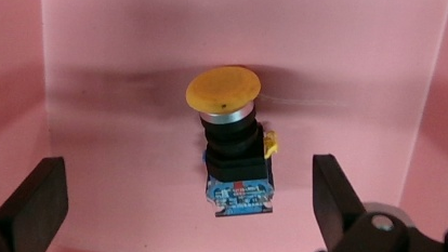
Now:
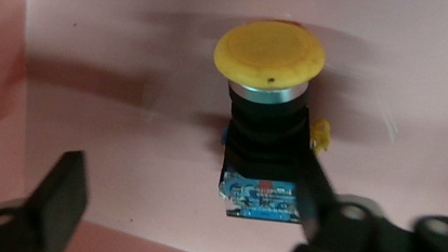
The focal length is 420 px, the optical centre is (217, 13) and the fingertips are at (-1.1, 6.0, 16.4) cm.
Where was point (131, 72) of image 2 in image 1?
[129, 122]
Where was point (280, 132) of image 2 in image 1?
[241, 142]
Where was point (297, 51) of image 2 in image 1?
[240, 83]
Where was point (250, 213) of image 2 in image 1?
[232, 211]
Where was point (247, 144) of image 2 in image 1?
[219, 156]
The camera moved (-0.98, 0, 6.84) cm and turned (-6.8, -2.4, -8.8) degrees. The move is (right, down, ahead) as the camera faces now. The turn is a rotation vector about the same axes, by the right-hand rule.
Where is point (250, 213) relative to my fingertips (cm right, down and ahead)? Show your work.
In image 1: (232, 211)
Lens distortion: small
Corrected for the turn = (232, 211) rotated by (6.8, 2.4, 8.8) degrees = (223, 155)
Disparity in y = 155 - 213 = -58 px
Pixels from centre = 155 - 13 = 142 px
Depth = (focal length · move down - pixels from centre · move ahead) / disparity = (420 · 0 - 142 · 6.84) / (-58) = (0 - 971.28) / (-58) = -971.28 / (-58) = 16.7 cm
Right of the camera = (x - centre x) · depth / focal length = (250 - 217) · 16.7 / 420 = 1.3 cm
Down from the camera = (y - centre y) · depth / focal length = (213 - 13) · 16.7 / 420 = 8.0 cm
Offset = (right, down, depth) - fingertips = (1.3, 8.0, 16.7) - (-1.1, 6.0, 16.4) = (2.4, 2.0, 0.3) cm
Between the fingers? no
